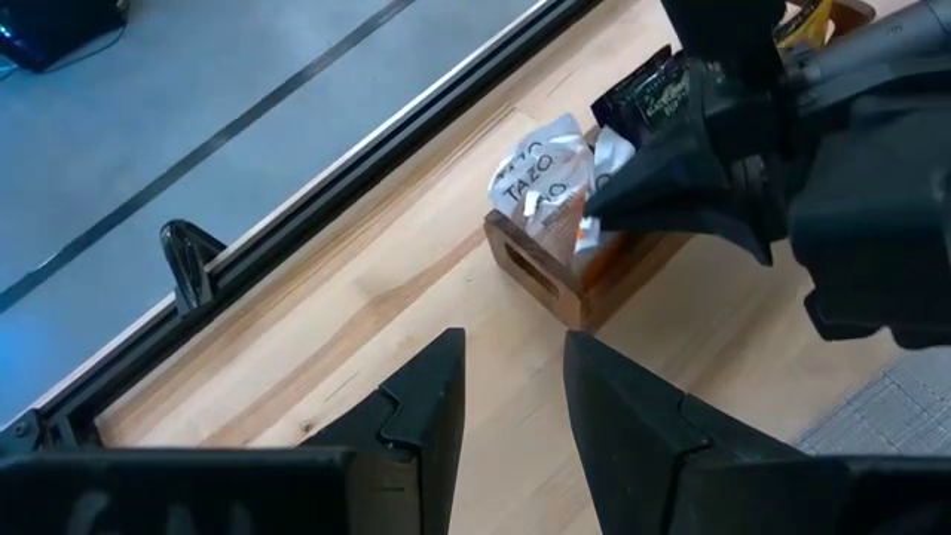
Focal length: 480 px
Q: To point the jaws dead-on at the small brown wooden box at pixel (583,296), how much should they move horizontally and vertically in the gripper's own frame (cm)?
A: The in-plane displacement from the gripper axis to the small brown wooden box at pixel (583,296) amounts to 4.3 cm to the right and 4.1 cm down.
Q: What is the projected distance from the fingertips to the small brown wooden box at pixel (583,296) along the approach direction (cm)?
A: 13.2 cm along the approach axis.
